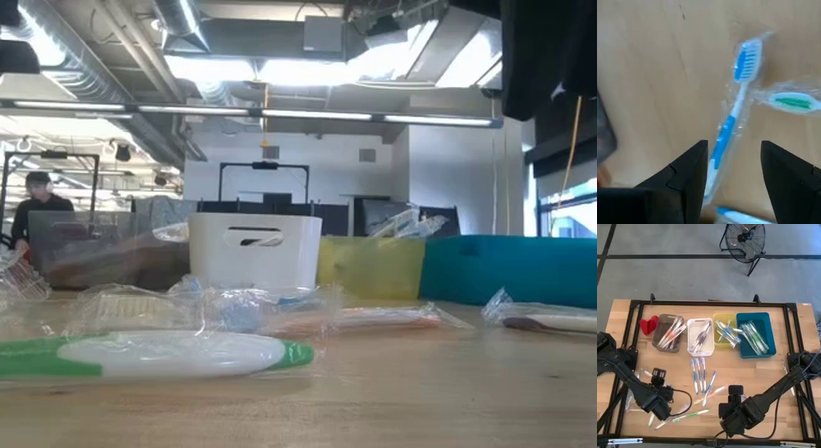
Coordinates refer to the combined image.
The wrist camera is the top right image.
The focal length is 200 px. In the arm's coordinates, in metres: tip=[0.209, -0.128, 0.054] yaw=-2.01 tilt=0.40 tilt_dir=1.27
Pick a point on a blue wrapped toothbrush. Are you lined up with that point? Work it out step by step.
Blue wrapped toothbrush: pixel (731, 118)
Spot straight below the gripper: (758, 108)
Offset right in the picture ≈ -0.022 m
Offset up in the picture ≈ -0.012 m
Picture right, in the arm's axes = (cos(yaw), sin(yaw)) = (cos(-2.01), sin(-2.01)) = (-0.425, -0.905)
Picture up, in the arm's axes = (-sin(yaw), cos(yaw)) = (0.905, -0.425)
Move = offset right × picture right + offset up × picture up = -0.022 × (-0.425, -0.905) + (-0.012) × (0.905, -0.425) = (-0.002, 0.025) m
New position = tip + move = (0.209, -0.128) + (-0.002, 0.025) = (0.207, -0.103) m
Distance to move = √((-0.002)² + 0.025²) = 0.025 m
Lined up (within 0.02 m)? 0.025 ≥ 0.02, so no
